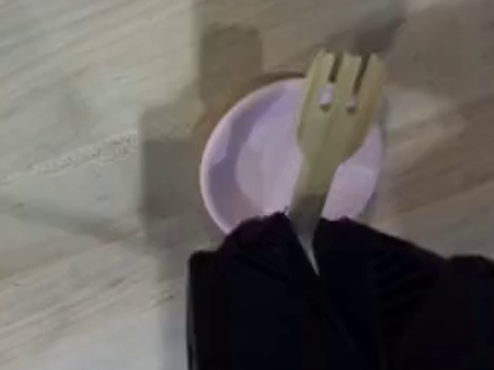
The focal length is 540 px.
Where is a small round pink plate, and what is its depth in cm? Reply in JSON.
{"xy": [261, 162], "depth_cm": 23.3}
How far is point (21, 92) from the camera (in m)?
0.21
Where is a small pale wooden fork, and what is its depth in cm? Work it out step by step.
Location: (332, 120)
Edge pixels: (296, 134), (358, 149)
Apparent span = √((358 − 296)² + (149 − 134)²) = 64 px
Real span ≈ 2.3 cm
Depth = focal length × real span / apparent span = 540 × 2.3 / 64 = 19.4 cm
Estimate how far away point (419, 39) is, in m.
0.22
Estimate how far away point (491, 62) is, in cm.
23.1
